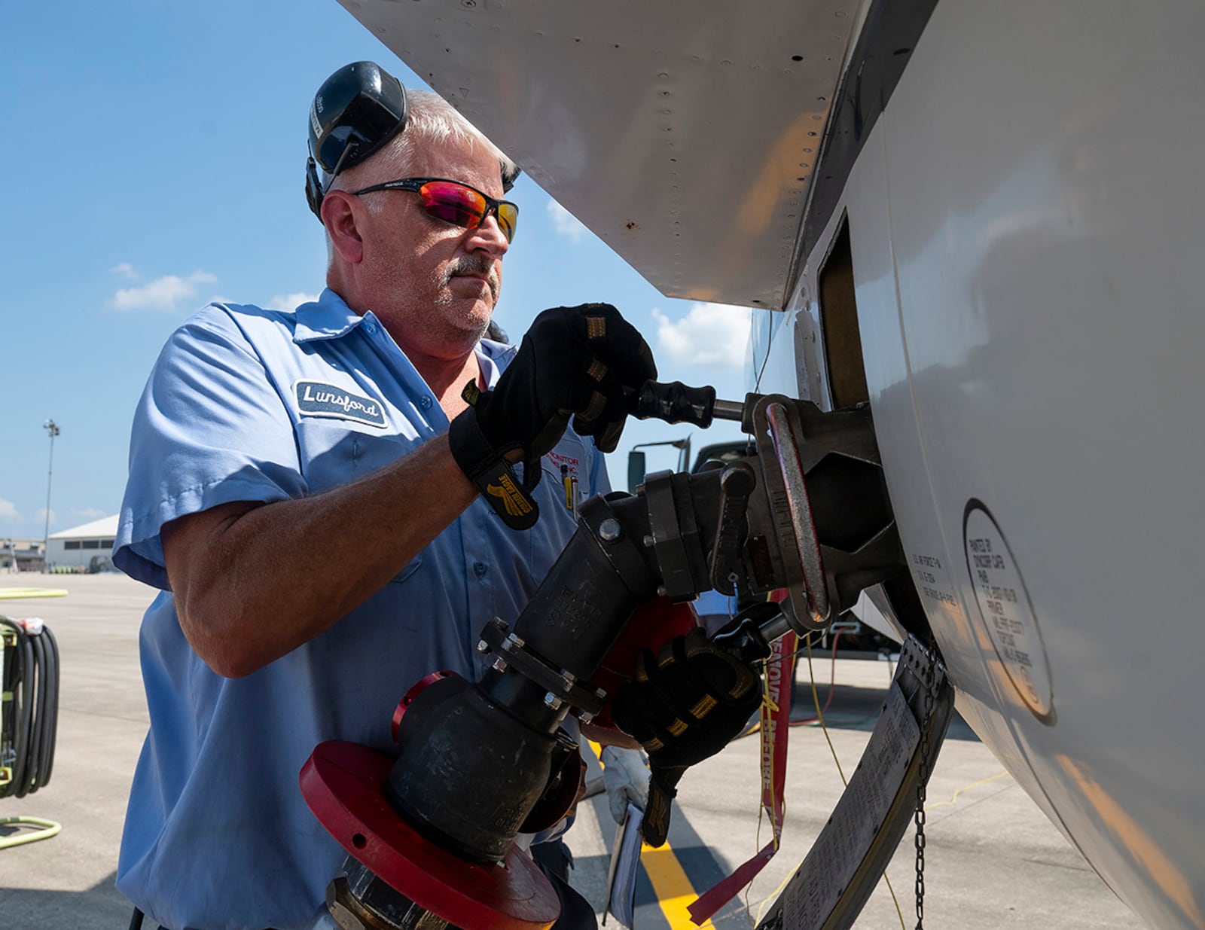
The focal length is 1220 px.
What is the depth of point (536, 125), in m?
0.958
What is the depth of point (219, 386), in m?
1.032
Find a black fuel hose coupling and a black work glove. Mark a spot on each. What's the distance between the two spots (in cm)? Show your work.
Black fuel hose coupling: pixel (523, 693), depth: about 89.2 cm
Black work glove: pixel (547, 400), depth: about 89.6 cm
Gap in the image plane: about 21.5 cm
Depth gap = 89.6 - 89.2 = 0.4 cm
Straight-line distance = sqrt(gap in the image plane^2 + depth gap^2) = sqrt(21.5^2 + 0.4^2) = 21.5 cm
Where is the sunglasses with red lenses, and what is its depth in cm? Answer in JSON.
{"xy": [455, 202], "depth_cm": 120.8}
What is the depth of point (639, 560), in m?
0.871
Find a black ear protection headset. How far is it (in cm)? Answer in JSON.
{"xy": [355, 124], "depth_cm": 120.5}
